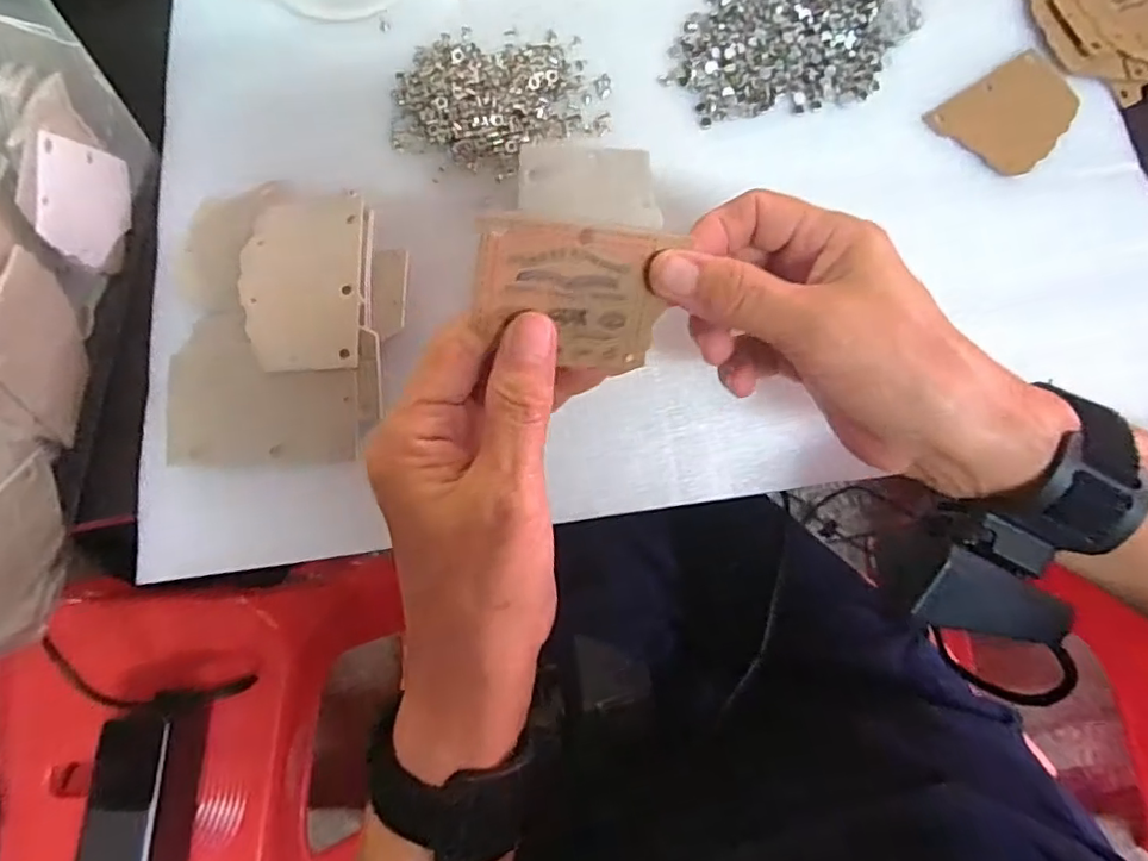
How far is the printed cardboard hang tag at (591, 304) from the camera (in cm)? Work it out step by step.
Endpoints: (474, 282), (665, 310)
Actual size ≈ 7.0 cm
Apparent size = √((665 − 474)² + (310 − 282)²) = 193 px
Focal length ≈ 690 px
Depth = focal length × actual size / apparent size = 690 × 7.0 / 193 = 25.0 cm
